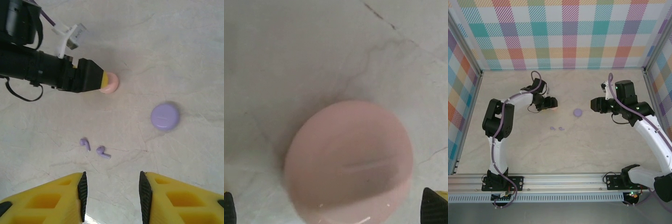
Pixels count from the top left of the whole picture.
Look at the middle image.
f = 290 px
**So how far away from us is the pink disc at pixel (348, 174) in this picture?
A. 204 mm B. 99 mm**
B. 99 mm

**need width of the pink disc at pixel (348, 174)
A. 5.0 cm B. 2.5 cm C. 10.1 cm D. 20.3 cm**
A. 5.0 cm

